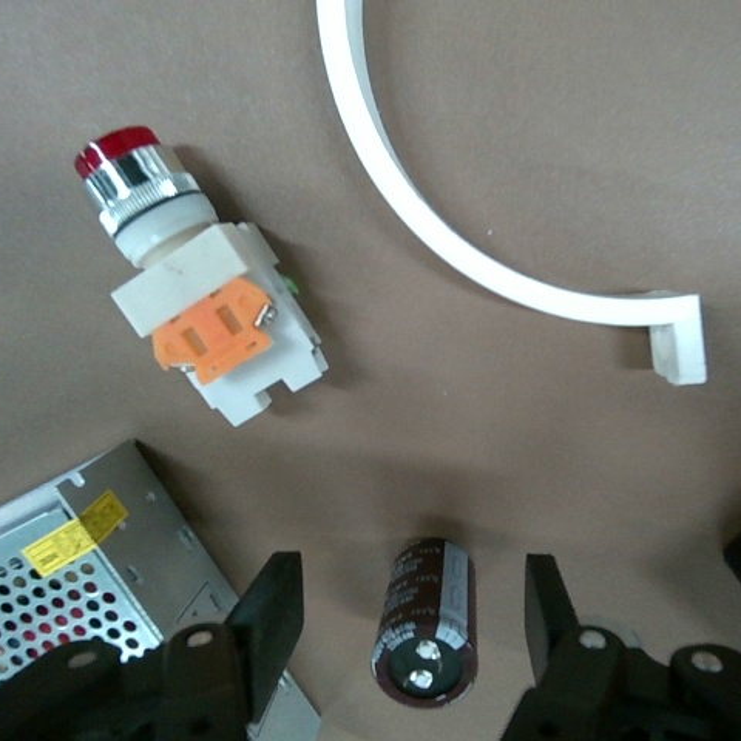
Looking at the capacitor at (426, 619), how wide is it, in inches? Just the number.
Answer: 1.1
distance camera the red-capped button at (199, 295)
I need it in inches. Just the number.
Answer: 6.2
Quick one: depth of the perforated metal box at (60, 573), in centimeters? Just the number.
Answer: 16.9
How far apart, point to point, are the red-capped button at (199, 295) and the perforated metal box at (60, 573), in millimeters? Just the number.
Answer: 90
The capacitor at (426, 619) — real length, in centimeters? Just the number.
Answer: 5.2
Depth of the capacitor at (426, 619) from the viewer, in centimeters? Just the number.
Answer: 16.6
